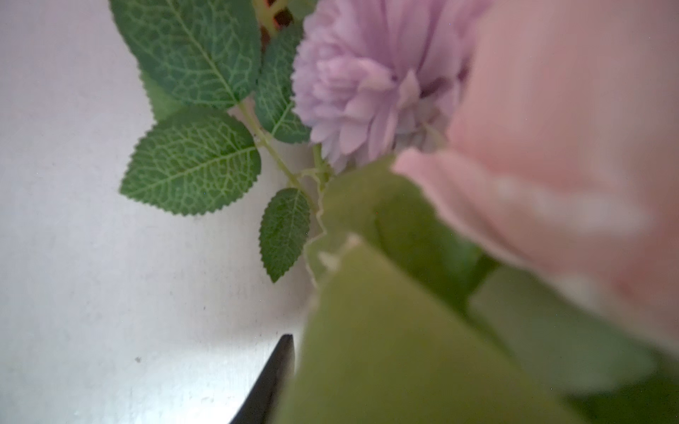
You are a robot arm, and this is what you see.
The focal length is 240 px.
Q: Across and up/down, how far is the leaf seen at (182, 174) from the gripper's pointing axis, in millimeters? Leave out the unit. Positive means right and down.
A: (-57, -59)
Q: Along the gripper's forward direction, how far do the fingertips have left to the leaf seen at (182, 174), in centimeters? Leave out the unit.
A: 2.5
